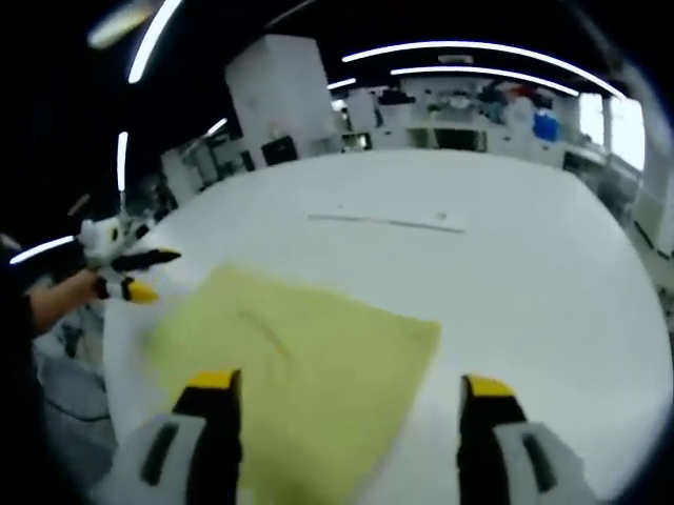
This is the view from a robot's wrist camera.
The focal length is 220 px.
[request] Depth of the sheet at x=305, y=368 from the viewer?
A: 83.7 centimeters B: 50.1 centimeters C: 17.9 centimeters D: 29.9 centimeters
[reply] C
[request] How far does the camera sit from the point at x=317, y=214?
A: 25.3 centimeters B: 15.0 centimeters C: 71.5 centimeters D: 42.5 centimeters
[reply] D
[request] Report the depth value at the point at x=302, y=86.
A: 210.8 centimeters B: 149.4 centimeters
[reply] A
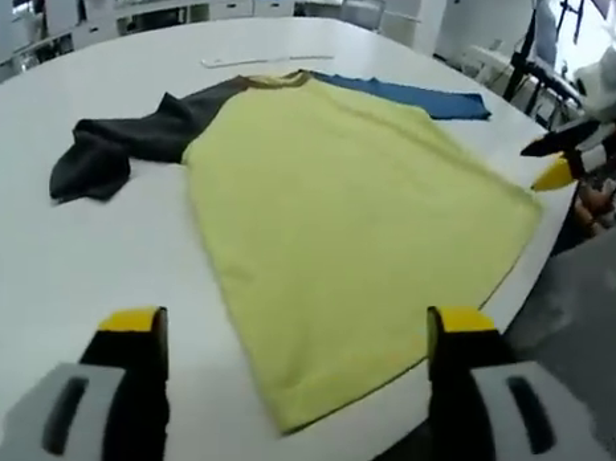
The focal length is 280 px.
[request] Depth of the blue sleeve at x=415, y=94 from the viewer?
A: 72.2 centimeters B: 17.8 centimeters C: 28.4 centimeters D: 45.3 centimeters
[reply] D
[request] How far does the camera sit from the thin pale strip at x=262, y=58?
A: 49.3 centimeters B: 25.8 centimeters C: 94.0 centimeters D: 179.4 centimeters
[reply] A
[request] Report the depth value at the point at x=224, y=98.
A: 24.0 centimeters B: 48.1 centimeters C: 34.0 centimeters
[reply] C
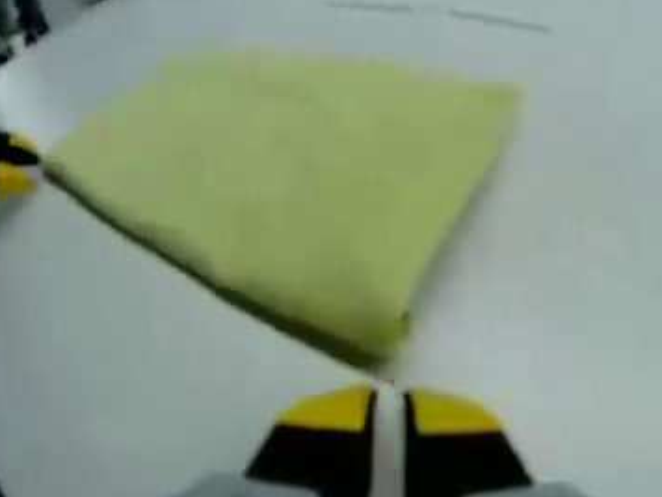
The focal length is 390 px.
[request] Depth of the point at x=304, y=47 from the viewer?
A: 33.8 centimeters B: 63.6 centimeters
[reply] A
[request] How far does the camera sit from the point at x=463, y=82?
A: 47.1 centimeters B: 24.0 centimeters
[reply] B
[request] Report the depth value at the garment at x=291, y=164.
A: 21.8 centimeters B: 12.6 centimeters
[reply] A
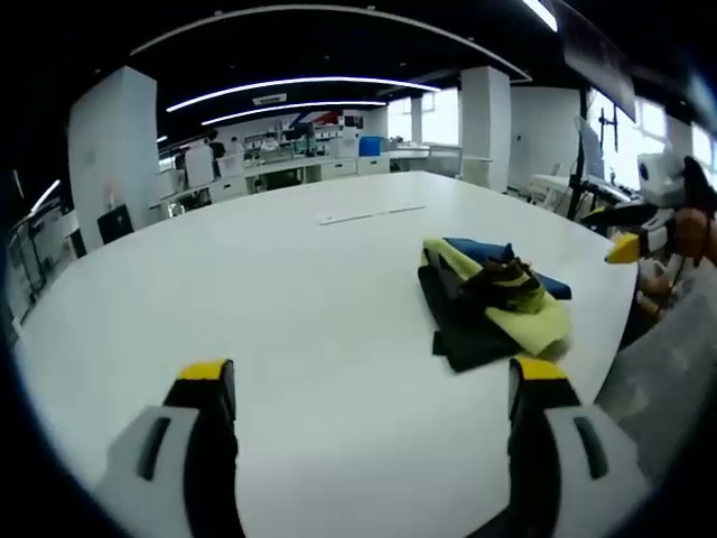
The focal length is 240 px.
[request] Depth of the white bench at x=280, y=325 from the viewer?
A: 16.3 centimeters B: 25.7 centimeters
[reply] B
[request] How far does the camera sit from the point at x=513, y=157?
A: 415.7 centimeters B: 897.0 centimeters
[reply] A
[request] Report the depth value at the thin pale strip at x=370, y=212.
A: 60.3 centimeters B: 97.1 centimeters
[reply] A
